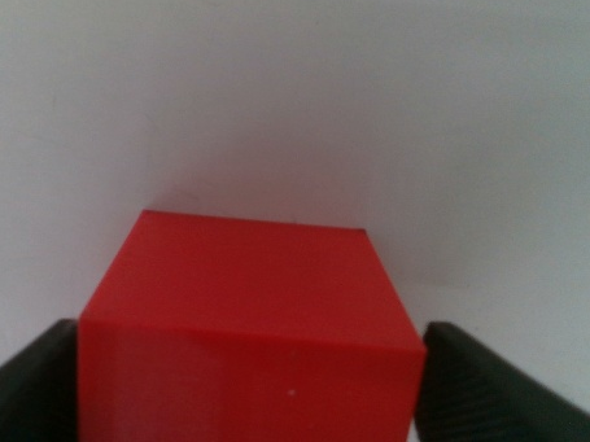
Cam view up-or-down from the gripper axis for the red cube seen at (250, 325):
up
